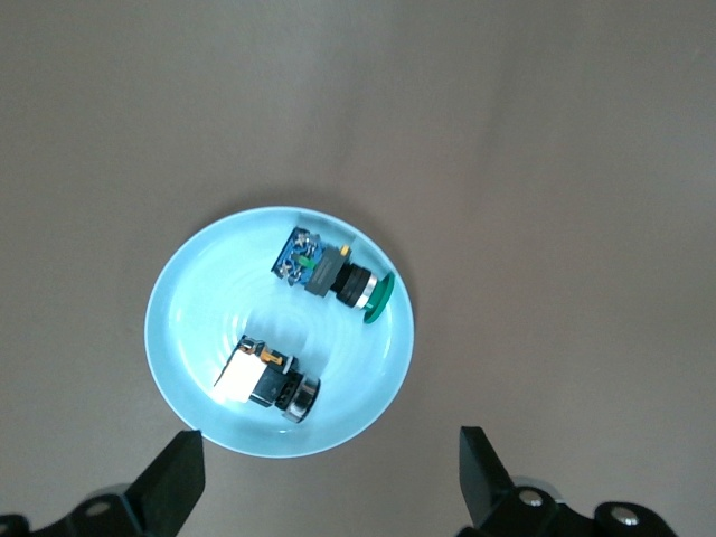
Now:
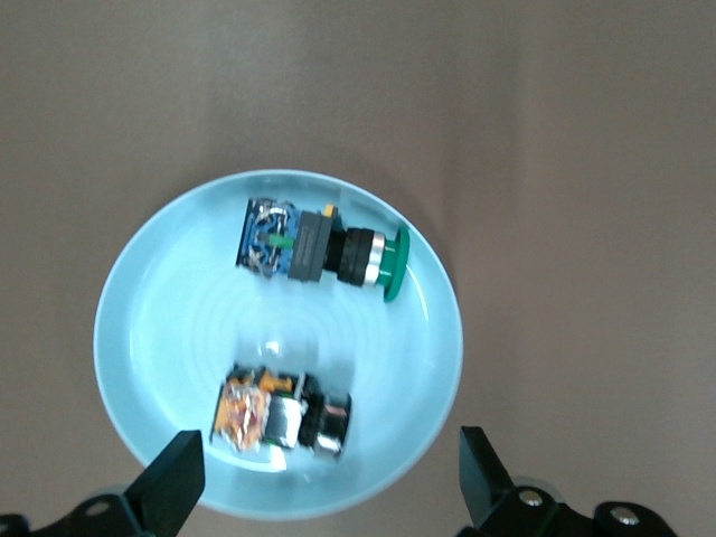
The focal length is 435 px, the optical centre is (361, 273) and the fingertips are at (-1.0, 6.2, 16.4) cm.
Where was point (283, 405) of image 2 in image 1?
[272, 374]
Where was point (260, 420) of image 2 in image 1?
[253, 380]
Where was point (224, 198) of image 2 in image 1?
[271, 218]
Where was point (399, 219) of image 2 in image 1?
[390, 269]
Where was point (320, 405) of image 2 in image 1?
[298, 382]
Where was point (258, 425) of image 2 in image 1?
[251, 384]
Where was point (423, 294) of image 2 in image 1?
[391, 324]
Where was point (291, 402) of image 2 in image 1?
[279, 374]
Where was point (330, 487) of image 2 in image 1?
[287, 441]
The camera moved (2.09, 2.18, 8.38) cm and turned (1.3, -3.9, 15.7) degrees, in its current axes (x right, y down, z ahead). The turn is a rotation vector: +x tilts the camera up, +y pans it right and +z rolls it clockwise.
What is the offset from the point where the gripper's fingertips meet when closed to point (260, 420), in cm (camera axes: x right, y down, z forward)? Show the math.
Same point in image 1: (253, 380)
Lens distortion: small
Without the rotation = (253, 380) rotated by (-1.3, 3.9, -15.7) degrees = (317, 410)
Disparity in x = 317 − 260 = 57 px
Pixels from centre = 317 − 361 = -44 px
Depth = (focal length × move right − pixels from centre × move ahead) / disparity = (435 × 2.09 − (-44) × 8.38) / 57 = (909.15 − (-368.72)) / 57 = 1277.87 / 57 = 22.4 cm
Right of the camera = (x − centre x) × depth / focal length = (260 − 361) × 22.4 / 435 = -5.2 cm
Down from the camera = (y − centre y) × depth / focal length = (420 − 273) × 22.4 / 435 = 7.6 cm
Offset = (right, down, depth) − fingertips = (-5.2, 7.6, 22.4) − (-1.0, 6.2, 16.4) = (-4.2, 1.4, 6.0) cm
Between the fingers? no
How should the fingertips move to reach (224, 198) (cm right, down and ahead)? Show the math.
Same point in image 1: (271, 218)
Lens distortion: small
Without the rotation = (271, 218) rotated by (-1.3, 3.9, -15.7) degrees = (291, 251)
Disparity in x = 291 − 224 = 67 px
Pixels from centre = 291 − 361 = -70 px
Depth = (focal length × move right − pixels from centre × move ahead) / disparity = (435 × 2.09 − (-70) × 8.38) / 67 = (909.15 − (-586.6)) / 67 = 1495.75 / 67 = 22.3 cm
Right of the camera = (x − centre x) × depth / focal length = (224 − 361) × 22.3 / 435 = -7.0 cm
Down from the camera = (y − centre y) × depth / focal length = (198 − 273) × 22.3 / 435 = -3.8 cm
Offset = (right, down, depth) − fingertips = (-7.0, -3.8, 22.3) − (-1.0, 6.2, 16.4) = (-6.0, -10.0, 5.9) cm
Between the fingers? no
